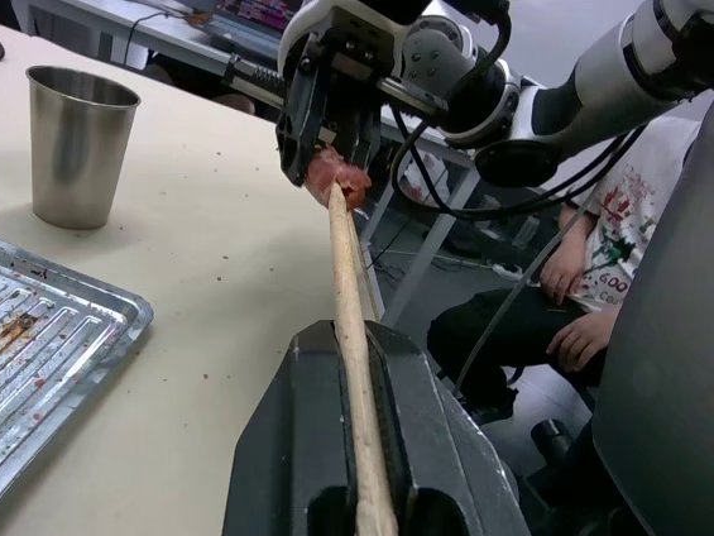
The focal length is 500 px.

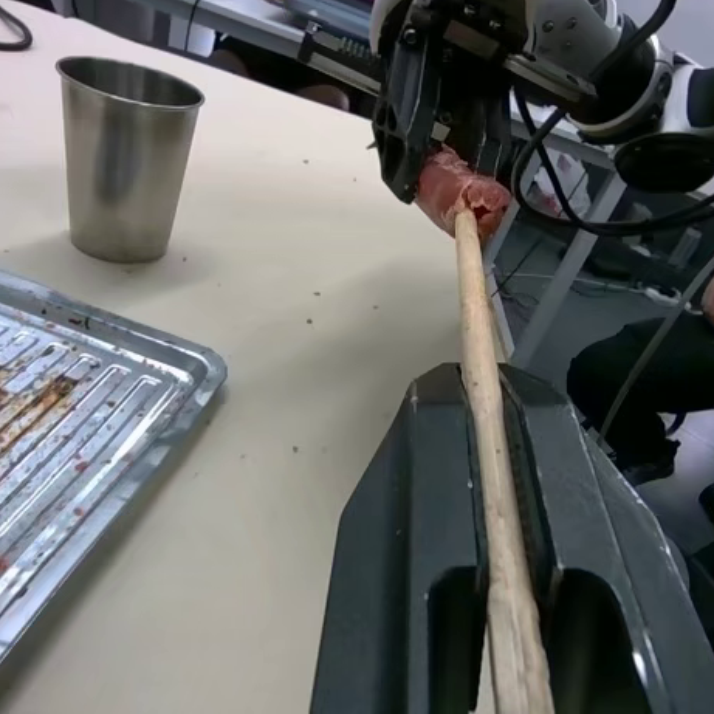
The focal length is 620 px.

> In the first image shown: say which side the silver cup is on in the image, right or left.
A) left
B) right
A) left
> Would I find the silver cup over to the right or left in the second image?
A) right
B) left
B) left
